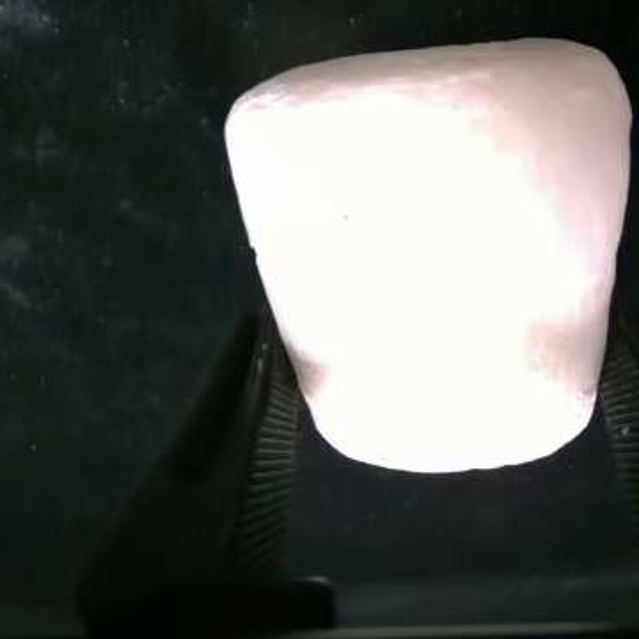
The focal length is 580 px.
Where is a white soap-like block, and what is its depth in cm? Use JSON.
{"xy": [430, 160], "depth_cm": 8.3}
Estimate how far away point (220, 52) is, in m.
0.090
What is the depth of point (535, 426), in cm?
11.5
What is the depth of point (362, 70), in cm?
8.3
